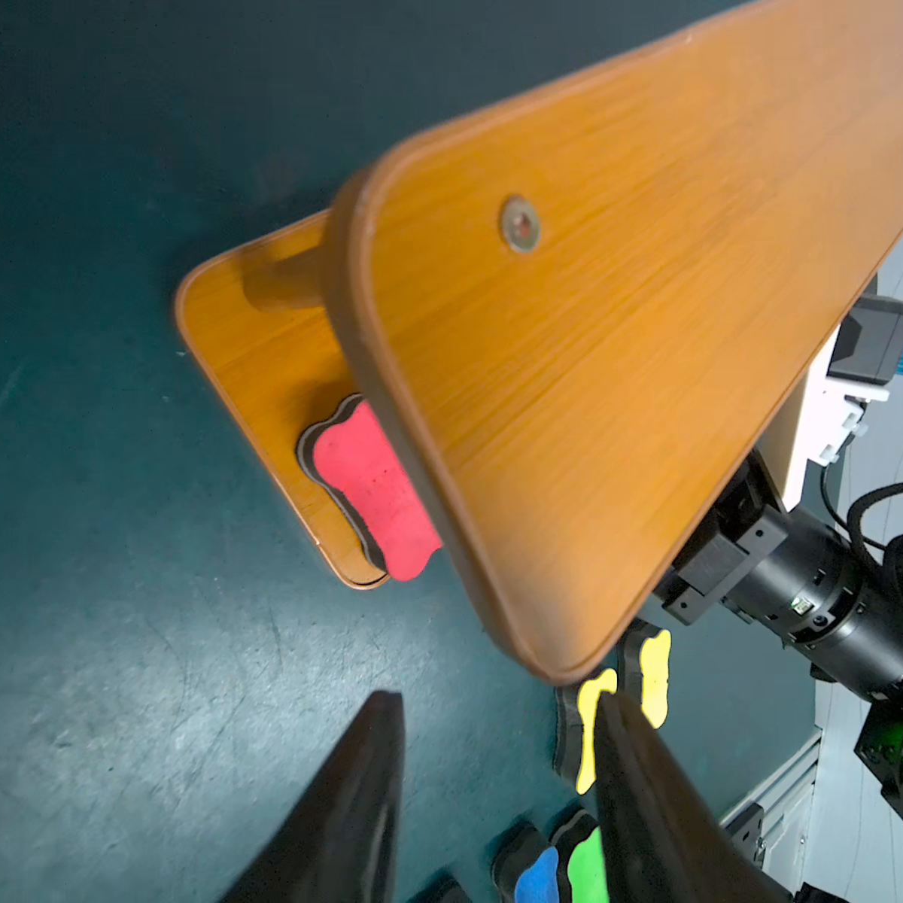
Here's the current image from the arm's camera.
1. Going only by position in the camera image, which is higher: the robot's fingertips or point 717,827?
the robot's fingertips
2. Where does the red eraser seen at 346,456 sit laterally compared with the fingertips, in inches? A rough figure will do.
2 inches to the left
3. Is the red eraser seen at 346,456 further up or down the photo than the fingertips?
up
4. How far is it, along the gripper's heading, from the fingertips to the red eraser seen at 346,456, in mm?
~100 millimeters
